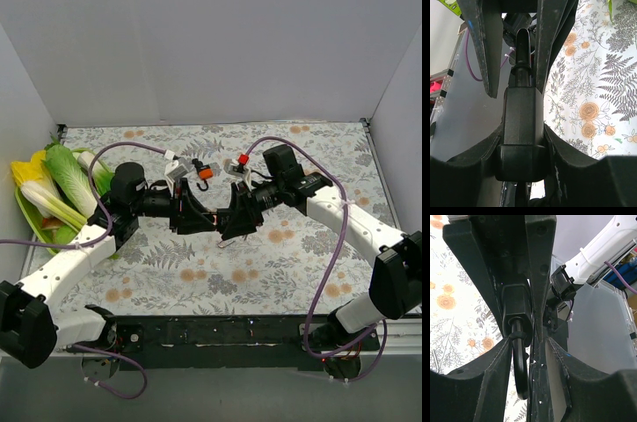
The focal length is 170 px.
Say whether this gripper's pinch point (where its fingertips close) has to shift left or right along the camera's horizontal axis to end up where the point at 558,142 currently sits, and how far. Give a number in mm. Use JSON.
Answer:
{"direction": "right", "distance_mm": 23}

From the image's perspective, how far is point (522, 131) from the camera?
0.278 ft

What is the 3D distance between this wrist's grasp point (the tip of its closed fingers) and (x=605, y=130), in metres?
0.230

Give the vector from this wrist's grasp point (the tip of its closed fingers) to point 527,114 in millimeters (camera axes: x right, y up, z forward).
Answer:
(5, 15, -61)

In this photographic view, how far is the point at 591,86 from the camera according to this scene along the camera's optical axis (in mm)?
375

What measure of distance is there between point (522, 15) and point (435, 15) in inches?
86.37

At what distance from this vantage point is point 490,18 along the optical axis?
10.9 centimetres

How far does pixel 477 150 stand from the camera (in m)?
0.086

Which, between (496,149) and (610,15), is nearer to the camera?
(496,149)

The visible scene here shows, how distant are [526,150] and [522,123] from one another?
14 millimetres

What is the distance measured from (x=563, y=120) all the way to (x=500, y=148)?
306 mm

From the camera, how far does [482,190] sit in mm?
67

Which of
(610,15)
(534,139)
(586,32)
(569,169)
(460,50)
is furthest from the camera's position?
(460,50)

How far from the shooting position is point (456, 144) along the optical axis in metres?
0.564

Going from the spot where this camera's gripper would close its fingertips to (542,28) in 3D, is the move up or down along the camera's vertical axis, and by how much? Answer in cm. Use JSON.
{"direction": "up", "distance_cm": 6.4}

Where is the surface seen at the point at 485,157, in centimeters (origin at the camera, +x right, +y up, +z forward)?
(-2.2, -2.4, 7.6)

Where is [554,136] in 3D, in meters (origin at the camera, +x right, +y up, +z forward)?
(0.014, -0.021, 0.110)

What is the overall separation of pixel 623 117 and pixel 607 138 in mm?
50

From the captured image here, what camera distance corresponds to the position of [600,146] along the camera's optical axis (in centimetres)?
31.9

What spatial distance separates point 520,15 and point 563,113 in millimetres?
250

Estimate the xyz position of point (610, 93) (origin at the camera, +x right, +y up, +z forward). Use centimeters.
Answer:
(15.4, 1.9, 34.6)

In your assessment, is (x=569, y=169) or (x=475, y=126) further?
(x=475, y=126)

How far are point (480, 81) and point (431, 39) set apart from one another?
1.869m

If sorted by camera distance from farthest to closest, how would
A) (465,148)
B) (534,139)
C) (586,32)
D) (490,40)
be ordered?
1. (465,148)
2. (586,32)
3. (490,40)
4. (534,139)

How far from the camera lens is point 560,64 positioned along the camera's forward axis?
443 millimetres

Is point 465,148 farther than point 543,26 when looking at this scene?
Yes

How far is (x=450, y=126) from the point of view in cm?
62.8
